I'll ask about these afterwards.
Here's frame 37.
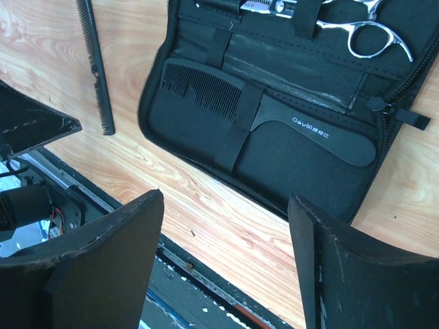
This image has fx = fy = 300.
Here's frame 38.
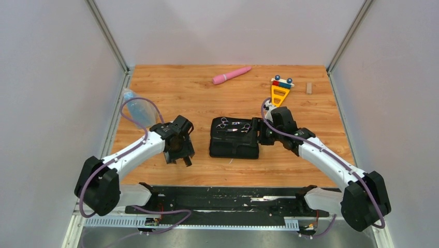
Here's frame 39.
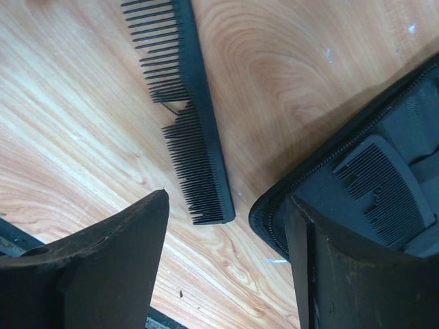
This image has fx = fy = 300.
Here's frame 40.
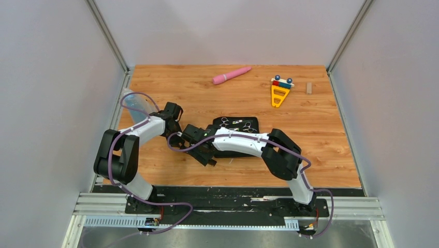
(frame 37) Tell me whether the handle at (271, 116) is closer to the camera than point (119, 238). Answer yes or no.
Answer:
No.
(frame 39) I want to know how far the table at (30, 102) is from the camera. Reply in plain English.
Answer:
14.2 cm or so.
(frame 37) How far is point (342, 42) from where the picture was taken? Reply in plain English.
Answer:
I'd say 19.5 cm.
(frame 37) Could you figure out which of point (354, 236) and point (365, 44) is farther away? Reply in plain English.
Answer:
Point (365, 44) is further.
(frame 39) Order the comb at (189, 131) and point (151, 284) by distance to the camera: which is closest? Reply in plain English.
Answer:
Closer: point (151, 284)
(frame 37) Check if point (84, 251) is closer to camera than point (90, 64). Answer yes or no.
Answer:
Yes.
